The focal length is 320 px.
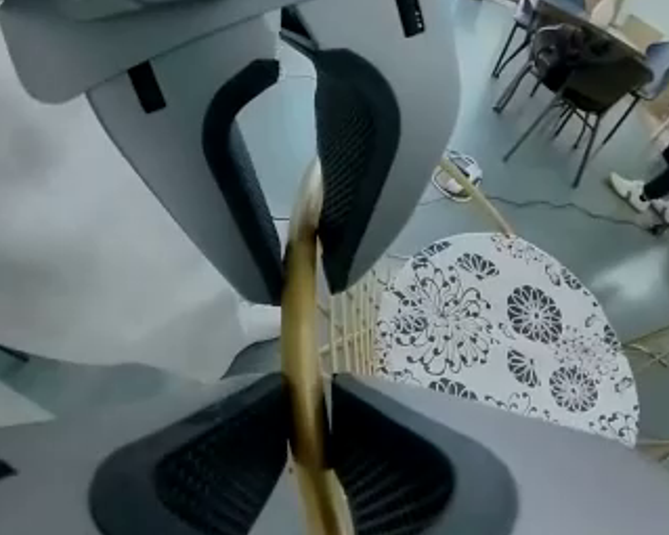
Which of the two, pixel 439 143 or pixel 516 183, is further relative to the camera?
pixel 516 183

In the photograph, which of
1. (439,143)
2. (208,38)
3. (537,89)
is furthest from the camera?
(537,89)

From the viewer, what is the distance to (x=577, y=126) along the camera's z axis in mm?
1706

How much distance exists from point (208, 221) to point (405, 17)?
99mm

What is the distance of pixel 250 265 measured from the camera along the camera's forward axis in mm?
126

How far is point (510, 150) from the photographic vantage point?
1404 millimetres

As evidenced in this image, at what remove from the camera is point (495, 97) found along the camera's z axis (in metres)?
1.718

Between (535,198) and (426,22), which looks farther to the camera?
(535,198)

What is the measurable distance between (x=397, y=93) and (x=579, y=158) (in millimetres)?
2094

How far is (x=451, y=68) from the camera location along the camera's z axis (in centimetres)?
9.5

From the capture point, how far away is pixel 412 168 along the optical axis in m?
0.117

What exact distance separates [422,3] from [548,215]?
60.44 inches

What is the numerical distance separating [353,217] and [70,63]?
4.53 inches

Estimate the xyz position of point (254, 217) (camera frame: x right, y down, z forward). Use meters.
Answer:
(-0.031, -0.019, 0.118)

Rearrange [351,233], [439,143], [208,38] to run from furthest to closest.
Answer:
[351,233] → [439,143] → [208,38]

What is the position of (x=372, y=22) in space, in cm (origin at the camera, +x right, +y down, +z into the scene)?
(1.3, -7.6, 8.1)

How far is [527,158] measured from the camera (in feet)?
4.774

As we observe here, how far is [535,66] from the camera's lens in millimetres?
1147

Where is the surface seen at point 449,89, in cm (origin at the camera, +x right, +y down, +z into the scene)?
(4.3, -6.3, 9.9)

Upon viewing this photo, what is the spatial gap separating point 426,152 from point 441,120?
0.043 ft

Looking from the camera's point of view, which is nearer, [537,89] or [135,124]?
[135,124]

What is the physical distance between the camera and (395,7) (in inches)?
3.09

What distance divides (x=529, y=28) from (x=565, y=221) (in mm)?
1190
